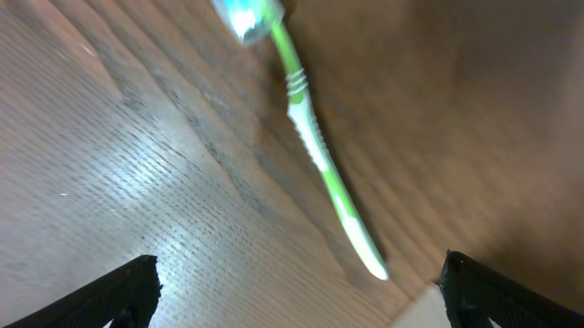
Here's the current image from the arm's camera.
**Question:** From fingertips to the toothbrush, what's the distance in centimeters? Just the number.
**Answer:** 10.8

